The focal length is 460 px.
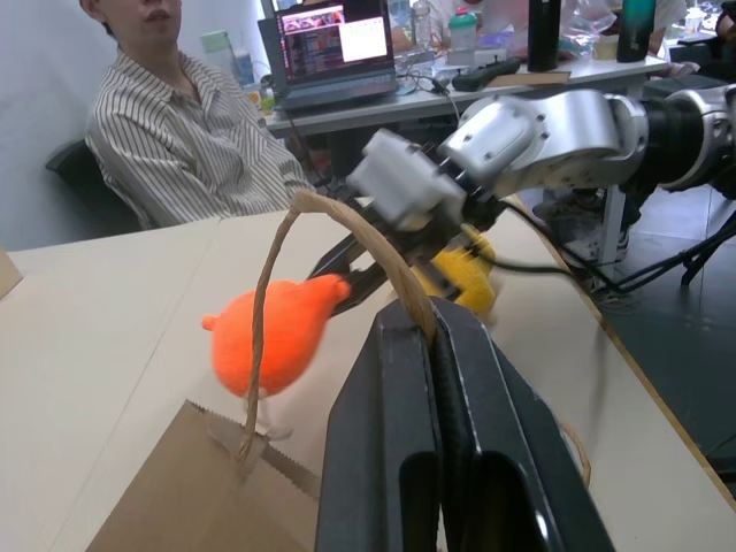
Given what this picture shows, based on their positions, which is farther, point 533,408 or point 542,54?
point 542,54

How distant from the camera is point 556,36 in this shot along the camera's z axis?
1058mm

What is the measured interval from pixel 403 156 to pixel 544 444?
0.19m

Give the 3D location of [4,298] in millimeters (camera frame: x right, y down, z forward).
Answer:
(-570, 32, 697)

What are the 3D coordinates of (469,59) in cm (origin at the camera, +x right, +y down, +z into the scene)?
(27.9, -61.6, 127.3)

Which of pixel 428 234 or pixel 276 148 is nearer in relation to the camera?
pixel 428 234

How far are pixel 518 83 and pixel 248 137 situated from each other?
2.100 ft

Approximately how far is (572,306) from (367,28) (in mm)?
1080

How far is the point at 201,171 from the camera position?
912mm

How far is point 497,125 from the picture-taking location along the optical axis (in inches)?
11.21

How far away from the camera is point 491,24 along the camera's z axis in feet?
4.40

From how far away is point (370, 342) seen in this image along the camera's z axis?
0.256 ft

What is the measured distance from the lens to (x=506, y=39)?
50.02 inches

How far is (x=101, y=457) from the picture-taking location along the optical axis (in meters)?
0.39

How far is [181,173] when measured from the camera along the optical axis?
0.87m

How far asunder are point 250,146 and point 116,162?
0.29 meters

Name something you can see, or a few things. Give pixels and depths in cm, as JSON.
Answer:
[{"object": "striped shirt", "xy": [185, 137], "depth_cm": 90.8}, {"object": "laptop", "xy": [332, 41], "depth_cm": 125.2}]

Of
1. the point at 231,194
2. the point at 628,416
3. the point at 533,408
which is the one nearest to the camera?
the point at 533,408
